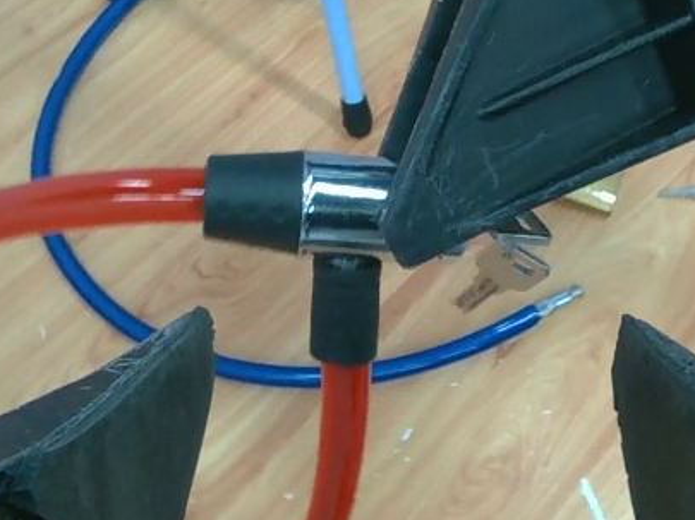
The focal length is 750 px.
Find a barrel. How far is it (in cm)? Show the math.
Location: (344, 203)
Endpoints: (204, 198), (384, 206)
Apparent span = √((384 - 204)² + (206 - 198)²) = 180 px
Actual span ≈ 3.9 cm
Distance from the camera = focal length · actual span / apparent span = 750 · 3.9 / 180 = 16.2 cm
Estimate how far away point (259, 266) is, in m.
0.45
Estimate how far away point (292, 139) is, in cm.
49.1
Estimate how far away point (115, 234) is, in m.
0.46
